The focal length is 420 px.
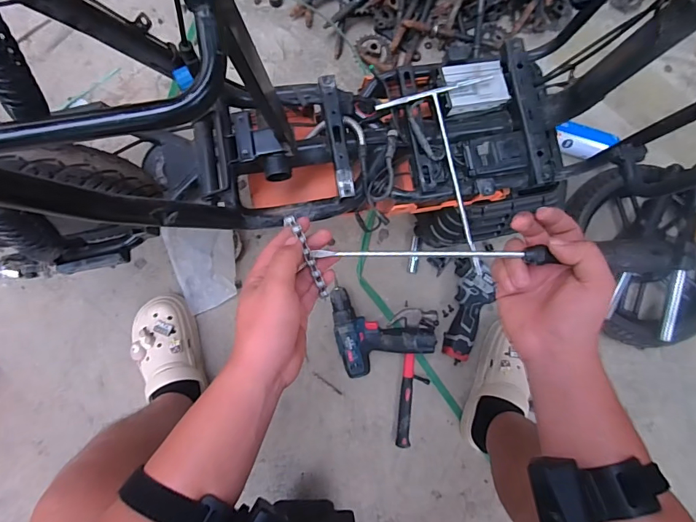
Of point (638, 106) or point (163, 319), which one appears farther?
point (638, 106)

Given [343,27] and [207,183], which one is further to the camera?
[343,27]

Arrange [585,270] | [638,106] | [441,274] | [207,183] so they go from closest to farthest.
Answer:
1. [585,270]
2. [207,183]
3. [441,274]
4. [638,106]

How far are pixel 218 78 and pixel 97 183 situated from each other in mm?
397

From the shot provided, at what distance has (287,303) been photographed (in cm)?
35.4

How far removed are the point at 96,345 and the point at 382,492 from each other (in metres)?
0.668

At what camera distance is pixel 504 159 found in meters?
0.648

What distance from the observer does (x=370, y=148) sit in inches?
26.28

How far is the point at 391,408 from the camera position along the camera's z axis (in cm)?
90.3

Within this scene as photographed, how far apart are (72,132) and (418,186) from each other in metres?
0.461

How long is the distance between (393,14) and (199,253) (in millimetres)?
687

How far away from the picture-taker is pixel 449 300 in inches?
36.63

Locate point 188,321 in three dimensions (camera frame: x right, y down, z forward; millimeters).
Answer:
(-321, 122, 851)

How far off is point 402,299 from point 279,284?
2.007 feet

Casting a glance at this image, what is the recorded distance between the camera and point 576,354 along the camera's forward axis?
348 millimetres

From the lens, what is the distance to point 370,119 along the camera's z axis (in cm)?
66.6

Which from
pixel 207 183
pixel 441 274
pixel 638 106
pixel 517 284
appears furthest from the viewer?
pixel 638 106

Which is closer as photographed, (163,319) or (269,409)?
(269,409)

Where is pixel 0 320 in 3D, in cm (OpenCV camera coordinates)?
(-70.7, 12.2, 86.1)

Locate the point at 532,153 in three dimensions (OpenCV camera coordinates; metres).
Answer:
(0.283, -0.165, 0.647)

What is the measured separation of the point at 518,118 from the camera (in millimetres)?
672

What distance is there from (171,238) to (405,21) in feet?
2.325

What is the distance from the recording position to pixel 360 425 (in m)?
0.897
